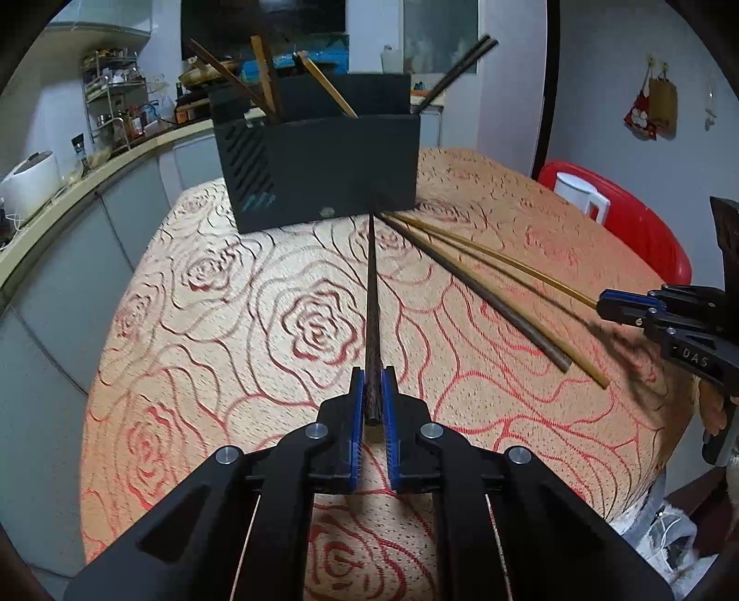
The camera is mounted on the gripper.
How far off is the dark chopstick at (372,296) from the black holder at (323,170)? Answer in a sentence.
They're about 6.0 inches apart.
How far off is point (520,425) from point (300,356)? Answer in a sentence.
They're about 5.5 inches apart.
How far off is point (158,353) from point (445,391)? Answer in a sentence.
They're about 8.1 inches apart.
How far off is point (586,236) from point (596,206)? Answer in a sentence.
They're about 16.9 inches apart.
Tell me the distance between the camera and point (158,353). Answer in a sentence.
That's 6.8 inches.
Compute the depth of the black holder at (323,170) in camera coordinates. Answer in a sentence.
It's 10.3 inches away.
I'd like the distance from the camera to the dark chopstick at (372,296). Answer in a sentence.
The camera is 7.9 inches from the dark chopstick at (372,296).
